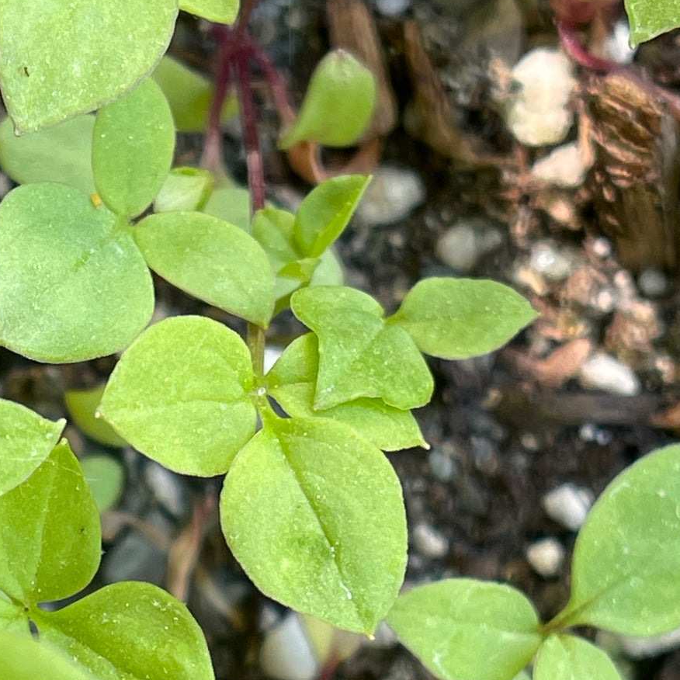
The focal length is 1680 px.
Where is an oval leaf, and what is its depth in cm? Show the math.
Pixel: (318, 522)
Edges: (265, 431), (376, 625)
Span in pixels = sqrt((376 - 265)^2 + (625 - 431)^2) = 224 px
Real span ≈ 1.3 cm
Depth = focal length * real span / span in pixels = 1680 * 1.3 / 224 = 9.8 cm
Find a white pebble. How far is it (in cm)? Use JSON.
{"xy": [542, 98], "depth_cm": 14.1}
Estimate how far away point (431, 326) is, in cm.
11.2
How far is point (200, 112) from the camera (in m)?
0.137
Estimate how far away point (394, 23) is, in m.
0.142
